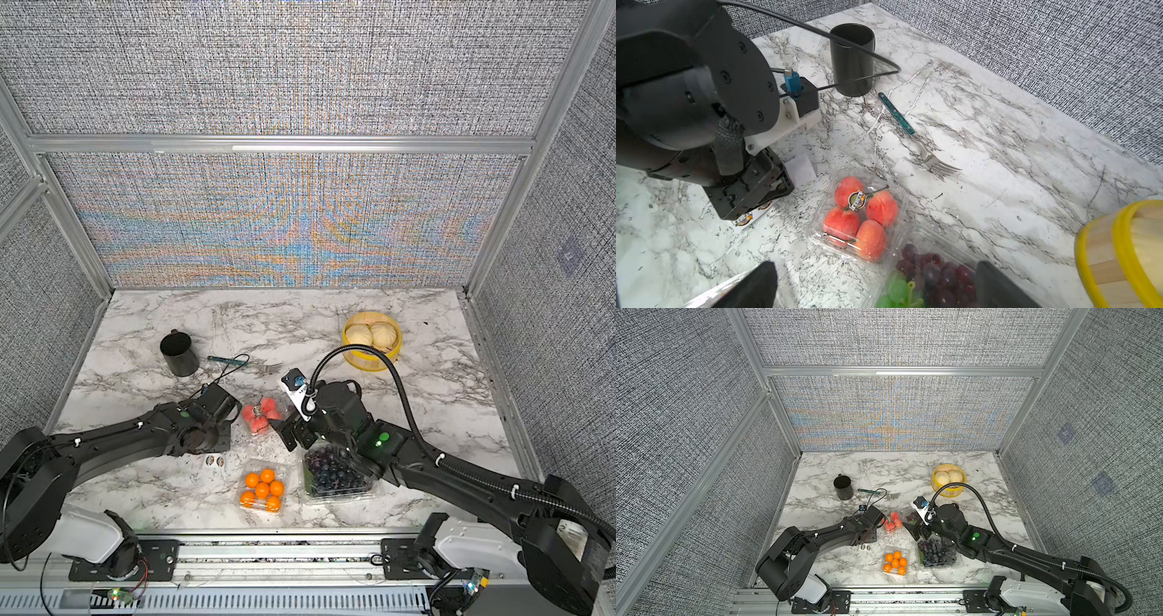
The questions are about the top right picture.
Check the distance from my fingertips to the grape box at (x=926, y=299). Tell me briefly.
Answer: Roughly 12.5 centimetres.
